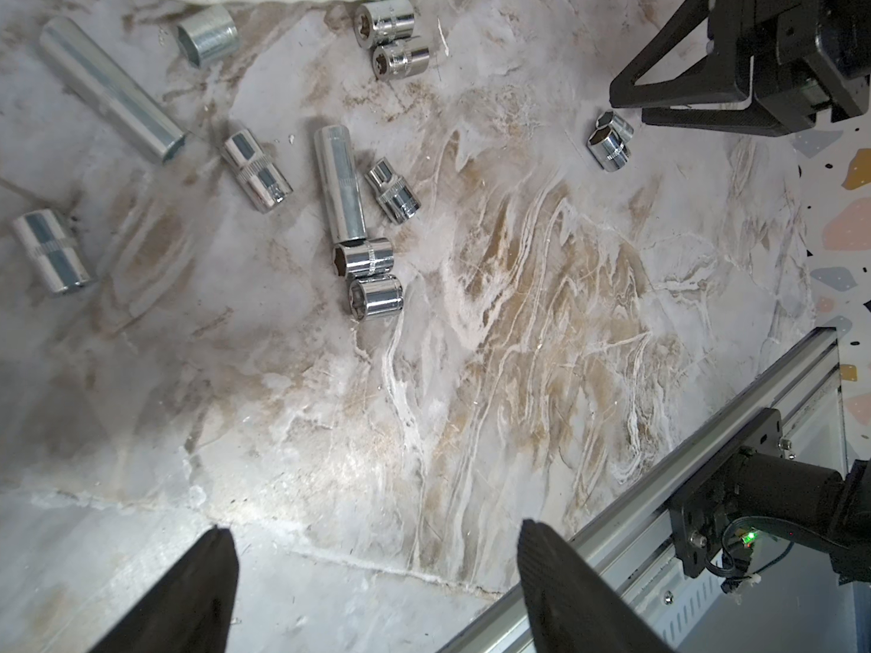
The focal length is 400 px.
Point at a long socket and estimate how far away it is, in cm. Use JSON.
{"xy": [72, 54], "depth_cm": 13.2}
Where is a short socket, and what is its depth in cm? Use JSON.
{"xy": [394, 196], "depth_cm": 19.1}
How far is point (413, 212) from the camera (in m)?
0.193
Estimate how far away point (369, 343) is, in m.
0.199
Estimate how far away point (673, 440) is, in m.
0.329
